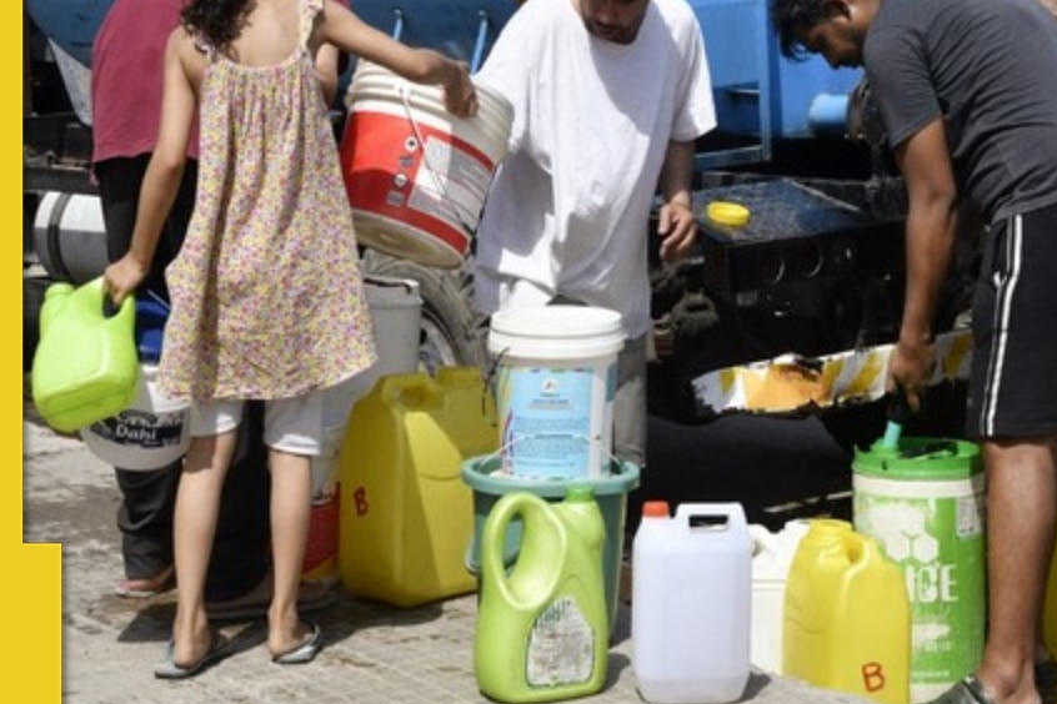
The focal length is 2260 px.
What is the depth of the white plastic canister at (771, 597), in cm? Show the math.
Opposite edges: (780, 529), (780, 674)
Actual size ≈ 34.8 cm
Apparent size = 674 − 529 = 145 px
Depth = focal length × actual size / apparent size = 2260 × 34.8 / 145 = 542.4 cm
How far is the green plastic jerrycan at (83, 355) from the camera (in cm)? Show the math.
Opposite edges: (84, 283), (83, 429)
Actual size ≈ 33.4 cm
Apparent size = √((84 − 83)² + (429 − 283)²) = 146 px
Depth = focal length × actual size / apparent size = 2260 × 33.4 / 146 = 517.0 cm
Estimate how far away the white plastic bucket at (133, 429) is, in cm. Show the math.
Opposite edges: (157, 368), (87, 447)
Actual size ≈ 26.0 cm
Apparent size = √((157 − 87)² + (447 − 368)²) = 106 px
Depth = focal length × actual size / apparent size = 2260 × 26.0 / 106 = 554.3 cm
